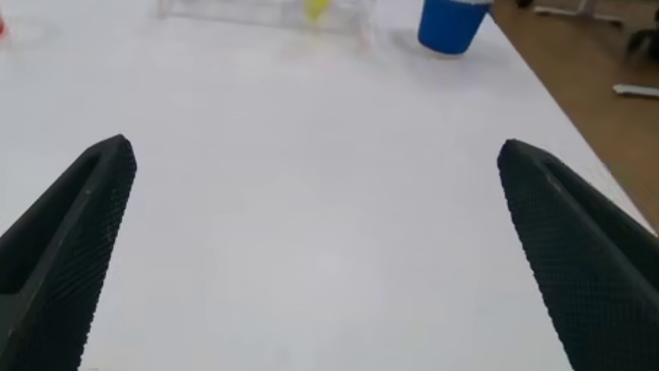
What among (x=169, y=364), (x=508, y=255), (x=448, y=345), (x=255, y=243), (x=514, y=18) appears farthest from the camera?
(x=514, y=18)

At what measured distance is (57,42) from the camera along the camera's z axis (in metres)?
0.433

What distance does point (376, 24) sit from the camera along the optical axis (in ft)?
1.902

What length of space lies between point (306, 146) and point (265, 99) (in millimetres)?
71

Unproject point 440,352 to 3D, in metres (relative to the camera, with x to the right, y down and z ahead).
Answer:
(0.060, 0.092, 0.270)

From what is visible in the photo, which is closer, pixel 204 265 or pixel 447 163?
pixel 204 265

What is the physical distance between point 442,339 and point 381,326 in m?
0.035

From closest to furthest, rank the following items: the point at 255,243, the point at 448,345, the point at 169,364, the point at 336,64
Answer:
1. the point at 169,364
2. the point at 448,345
3. the point at 255,243
4. the point at 336,64

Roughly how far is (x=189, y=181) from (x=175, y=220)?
0.125 feet

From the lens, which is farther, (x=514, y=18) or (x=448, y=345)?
(x=514, y=18)

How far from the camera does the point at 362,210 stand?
34.1 centimetres

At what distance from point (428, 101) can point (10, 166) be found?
36.2cm

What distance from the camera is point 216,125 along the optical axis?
0.382m

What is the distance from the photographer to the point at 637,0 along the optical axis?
3.387 meters

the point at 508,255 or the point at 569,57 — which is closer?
the point at 508,255

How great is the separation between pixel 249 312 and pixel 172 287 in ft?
0.154

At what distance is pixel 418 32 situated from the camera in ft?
1.813

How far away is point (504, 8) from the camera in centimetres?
284.8

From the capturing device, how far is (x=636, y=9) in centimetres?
323.7

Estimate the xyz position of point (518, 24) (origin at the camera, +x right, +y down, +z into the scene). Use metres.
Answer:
(1.041, -0.897, 2.701)

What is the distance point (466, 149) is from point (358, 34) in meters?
0.212

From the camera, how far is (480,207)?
1.204 ft

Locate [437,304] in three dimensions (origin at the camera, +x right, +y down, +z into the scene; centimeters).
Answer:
(6.4, 7.2, 29.4)
